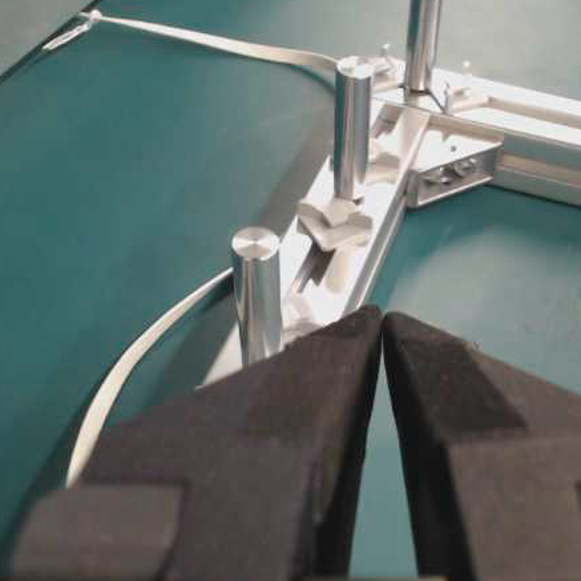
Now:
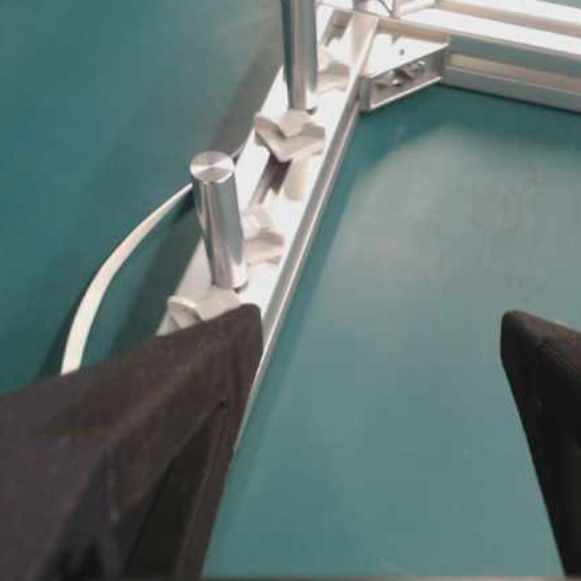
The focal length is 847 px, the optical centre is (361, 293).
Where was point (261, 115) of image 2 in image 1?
[305, 201]
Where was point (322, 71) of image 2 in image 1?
[372, 161]
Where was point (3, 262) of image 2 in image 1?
[19, 342]
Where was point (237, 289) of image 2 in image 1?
hidden
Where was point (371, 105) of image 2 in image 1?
[418, 202]
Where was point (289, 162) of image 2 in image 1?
[332, 252]
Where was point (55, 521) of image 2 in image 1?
on the gripper
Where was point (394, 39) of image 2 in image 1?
[445, 136]
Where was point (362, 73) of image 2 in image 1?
[411, 167]
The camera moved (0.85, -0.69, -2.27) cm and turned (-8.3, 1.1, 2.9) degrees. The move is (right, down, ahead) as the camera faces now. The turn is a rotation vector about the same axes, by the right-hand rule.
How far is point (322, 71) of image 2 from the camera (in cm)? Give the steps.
Same point in image 1: (372, 161)
Lens distortion: small
Corrected for the turn = (372, 161) rotated by (8.3, -1.1, -2.9) degrees = (346, 32)
Shift in y = 32 − 71 = -39 px
Pixels from centre = 32 − 293 = -261 px
Depth = (focal length × move down − pixels from centre × move ahead) ÷ shift = (847 × (-0.69) − (-261) × (-2.27)) ÷ (-39) = (-584.43 − 592.47) ÷ (-39) = -1176.9 ÷ (-39) = 30.2 cm
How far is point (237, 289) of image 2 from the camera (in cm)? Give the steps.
Same point in image 1: hidden, so can't triangulate
Estimated depth ≈ 25.9 cm
